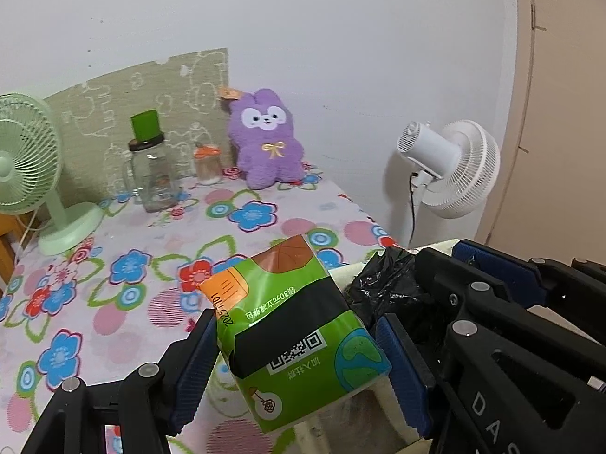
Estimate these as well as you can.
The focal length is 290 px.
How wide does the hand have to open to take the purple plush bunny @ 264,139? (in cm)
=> 11.7 cm
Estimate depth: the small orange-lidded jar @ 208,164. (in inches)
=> 21.6 in
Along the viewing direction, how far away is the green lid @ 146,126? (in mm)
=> 416 mm
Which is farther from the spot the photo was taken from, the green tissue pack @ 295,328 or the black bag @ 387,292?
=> the black bag
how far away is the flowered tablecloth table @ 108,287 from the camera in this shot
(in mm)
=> 344 mm
